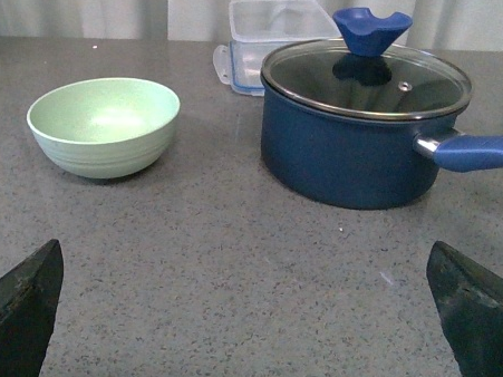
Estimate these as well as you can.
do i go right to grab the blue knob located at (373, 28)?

Yes.

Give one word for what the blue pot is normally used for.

Cooking

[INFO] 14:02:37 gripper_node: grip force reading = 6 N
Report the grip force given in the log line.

The grip force reading is 6 N.

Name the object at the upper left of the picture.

A pale green bowl

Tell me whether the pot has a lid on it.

Yes, it has a lid.

